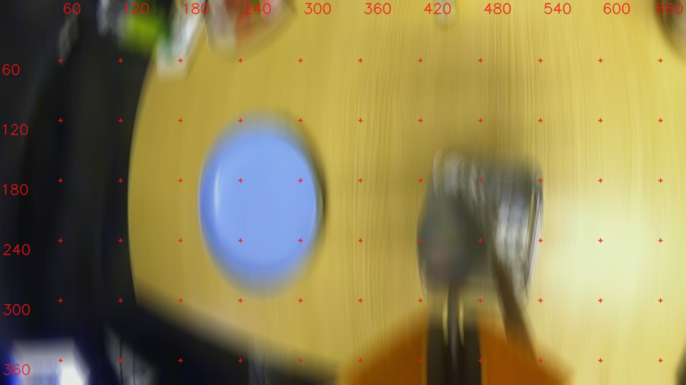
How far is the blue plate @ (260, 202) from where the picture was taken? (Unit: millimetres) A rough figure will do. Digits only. 430
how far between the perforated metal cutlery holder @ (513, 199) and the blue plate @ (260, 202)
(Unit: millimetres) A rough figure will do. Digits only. 297
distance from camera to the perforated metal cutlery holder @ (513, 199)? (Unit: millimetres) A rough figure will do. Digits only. 264
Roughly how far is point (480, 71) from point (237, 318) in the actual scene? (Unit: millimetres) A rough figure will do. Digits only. 487
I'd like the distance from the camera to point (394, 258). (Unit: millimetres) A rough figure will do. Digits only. 341
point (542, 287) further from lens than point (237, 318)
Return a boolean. false
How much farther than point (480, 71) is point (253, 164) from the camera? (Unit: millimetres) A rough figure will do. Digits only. 135
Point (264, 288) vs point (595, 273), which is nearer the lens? point (595, 273)
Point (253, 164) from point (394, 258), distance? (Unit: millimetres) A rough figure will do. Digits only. 224
